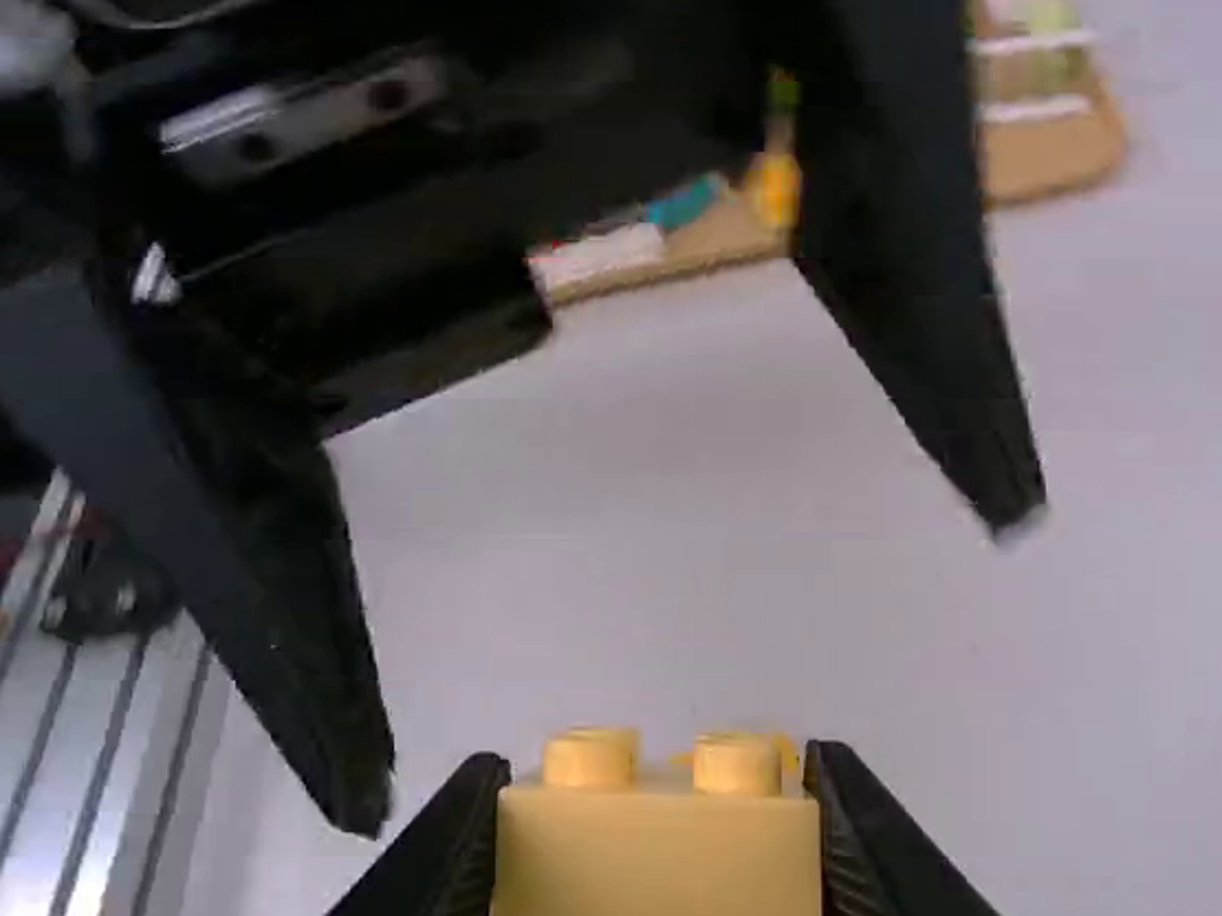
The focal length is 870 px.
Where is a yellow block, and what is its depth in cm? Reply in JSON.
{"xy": [655, 886], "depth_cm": 8.0}
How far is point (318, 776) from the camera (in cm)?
10.4
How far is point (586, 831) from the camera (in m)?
0.081
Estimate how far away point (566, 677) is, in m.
0.370
